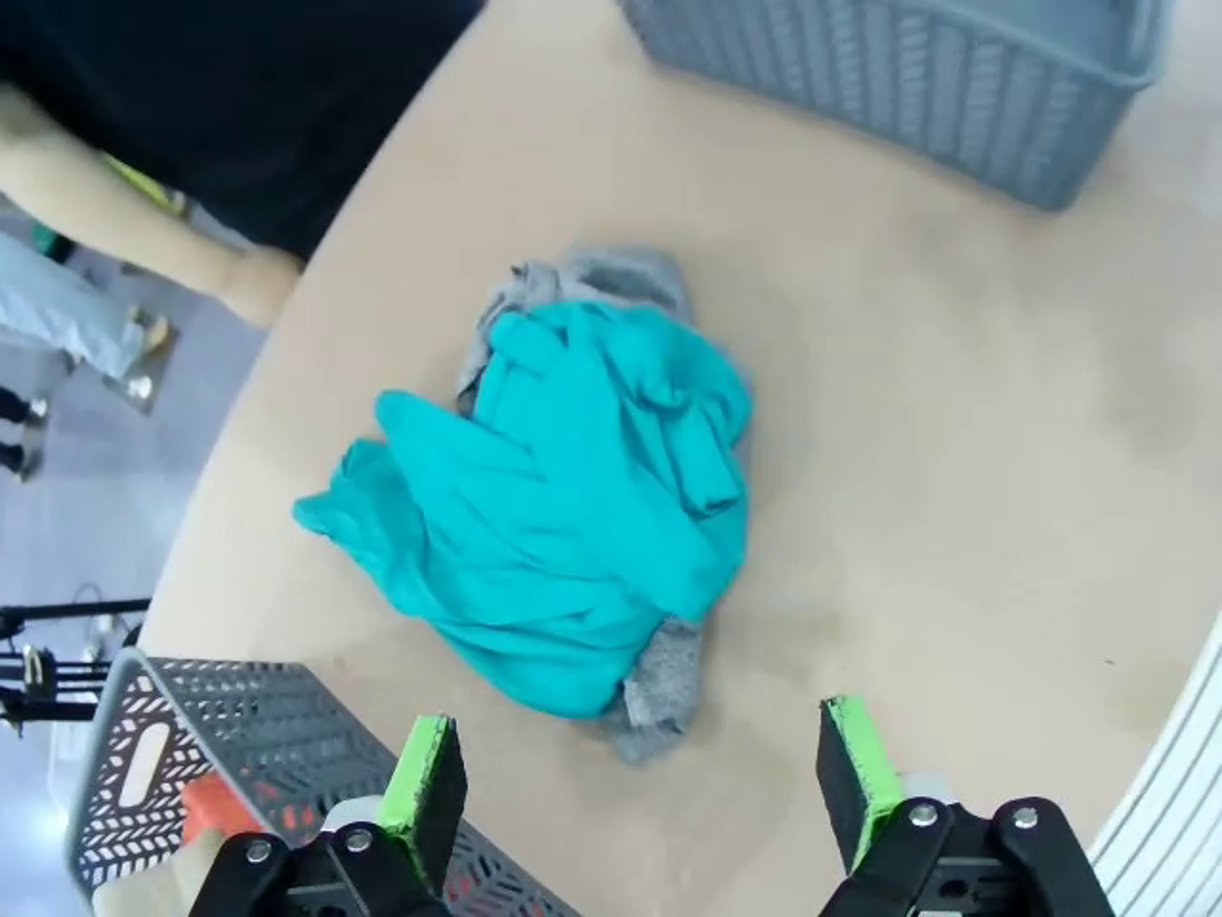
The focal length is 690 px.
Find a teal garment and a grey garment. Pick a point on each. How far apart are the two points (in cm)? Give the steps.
Teal garment: at (556, 497), depth ≈ 29.0 cm
Grey garment: at (659, 684), depth ≈ 30.7 cm
Gap across the image ≈ 9.7 cm
Depth gap = 30.7 - 29.0 = 1.7 cm
Distance = √(gap across the image² + depth gap²) = √(9.7² + 1.7²) = 9.8 cm
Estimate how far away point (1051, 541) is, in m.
0.286
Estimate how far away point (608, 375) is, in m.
0.274
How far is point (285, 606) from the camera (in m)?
0.408
